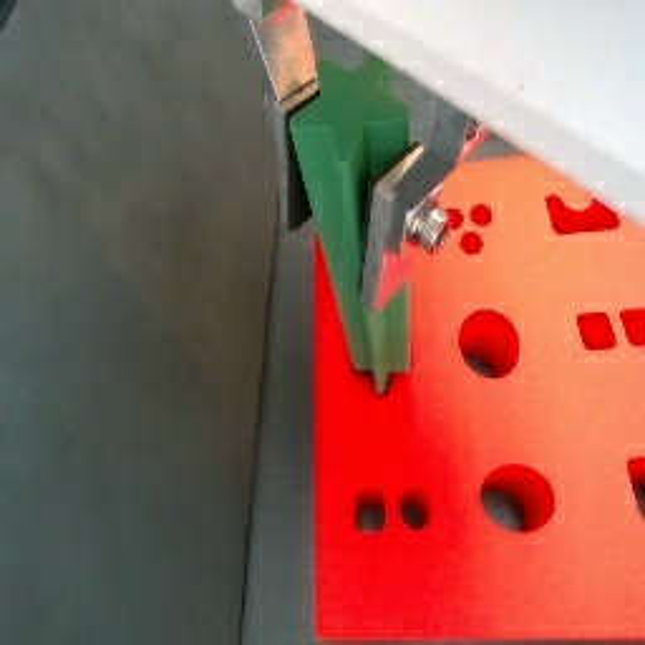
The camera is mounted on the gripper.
From the camera, how far is the spot at 273,260?
0.352 m
From the camera, how far is the spot at 568,507?
0.206 m
From the camera, how far is the spot at 114,588?
0.210 m
From the camera, how far is the spot at 233,185?
0.337 m
From the camera, how far is the spot at 326,102?
0.128 m
